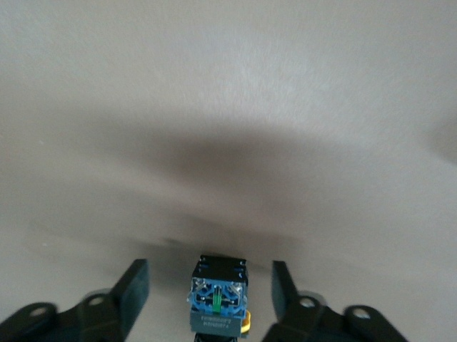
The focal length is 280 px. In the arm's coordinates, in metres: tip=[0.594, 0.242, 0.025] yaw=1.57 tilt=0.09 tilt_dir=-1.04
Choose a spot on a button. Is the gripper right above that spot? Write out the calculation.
Button: pixel (218, 302)
Where the gripper would land: (216, 253)
Offset right in the image ≈ 0.003 m
Offset up in the image ≈ -0.021 m
Image right, in the arm's axes = (cos(yaw), sin(yaw)) = (cos(1.57), sin(1.57)) = (0.001, 1.000)
Image up, in the arm's axes = (-sin(yaw), cos(yaw)) = (-1.000, 0.001)
Move = offset right · image right + offset up · image up = 0.003 · (0.001, 1.000) + (-0.021) · (-1.000, 0.001) = (0.021, 0.003) m
Goal = tip + move = (0.594, 0.242) + (0.021, 0.003) = (0.615, 0.245) m
Length of the move = √(0.021² + 0.003²) = 0.021 m
Lined up (within 0.02 m)? 0.021 ≥ 0.02, so no
